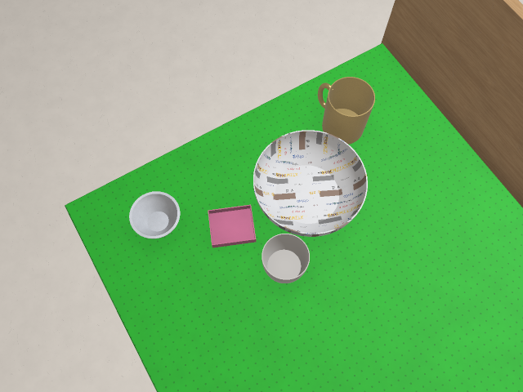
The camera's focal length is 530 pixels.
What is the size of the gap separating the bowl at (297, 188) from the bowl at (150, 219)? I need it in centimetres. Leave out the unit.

14.0

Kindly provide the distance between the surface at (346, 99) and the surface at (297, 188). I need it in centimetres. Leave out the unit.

21.2

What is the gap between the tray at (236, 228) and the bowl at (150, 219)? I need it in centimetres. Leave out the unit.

5.5

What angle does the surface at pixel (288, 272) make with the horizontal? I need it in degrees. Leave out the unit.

0

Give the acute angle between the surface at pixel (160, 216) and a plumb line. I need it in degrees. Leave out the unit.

89

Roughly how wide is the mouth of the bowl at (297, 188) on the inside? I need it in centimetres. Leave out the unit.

20.5

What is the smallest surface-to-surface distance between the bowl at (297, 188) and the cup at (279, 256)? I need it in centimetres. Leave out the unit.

0.7

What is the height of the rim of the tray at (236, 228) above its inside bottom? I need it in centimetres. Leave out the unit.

1.5

